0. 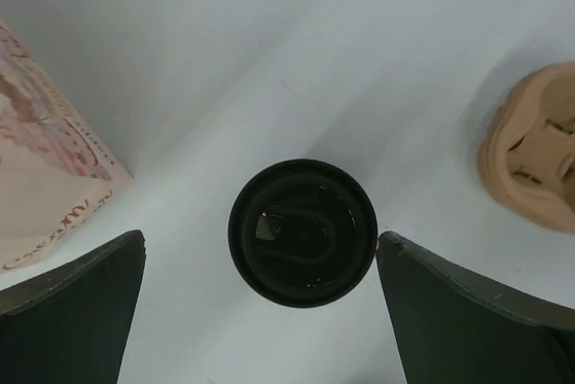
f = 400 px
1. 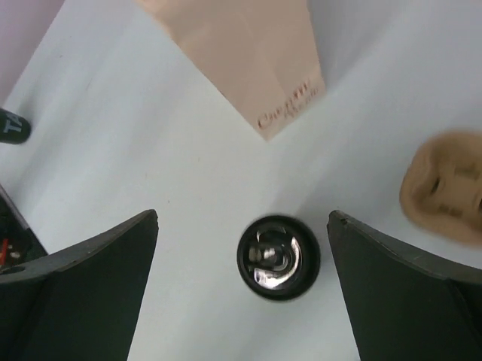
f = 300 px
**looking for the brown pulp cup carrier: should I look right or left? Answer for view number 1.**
Right

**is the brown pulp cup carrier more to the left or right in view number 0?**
Right

